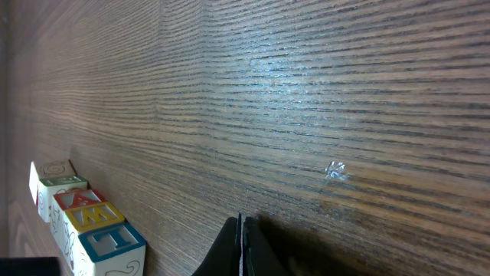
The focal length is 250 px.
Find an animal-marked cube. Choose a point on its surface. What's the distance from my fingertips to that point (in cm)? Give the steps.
Where the fingertips would meet: at (242, 229), depth ≈ 9.5 cm
Animal-marked cube: at (111, 246), depth ≈ 14.4 cm
Forward = object depth − fingertip depth = 14.4 − 9.5 = 4.9 cm
Right of the fingertips ≈ -7.7 cm
Down from the fingertips ≈ 2.9 cm
Straight-line distance = √(forward² + right² + down²) = √(4.9² + (-7.7)² + 2.9²) = 9.6 cm
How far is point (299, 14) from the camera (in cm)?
8.4
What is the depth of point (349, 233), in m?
0.074
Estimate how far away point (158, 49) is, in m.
0.140
